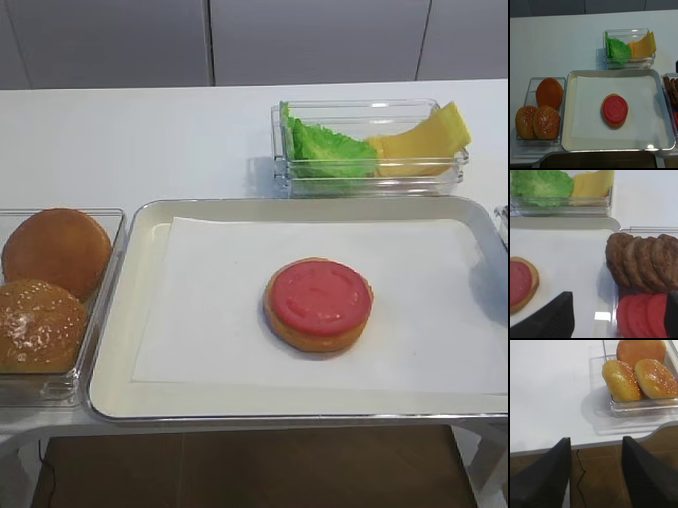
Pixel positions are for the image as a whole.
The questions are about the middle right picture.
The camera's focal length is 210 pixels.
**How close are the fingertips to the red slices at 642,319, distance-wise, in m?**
0.177 m

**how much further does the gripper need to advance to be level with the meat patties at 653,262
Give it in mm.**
186 mm

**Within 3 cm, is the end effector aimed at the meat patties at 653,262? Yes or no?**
no

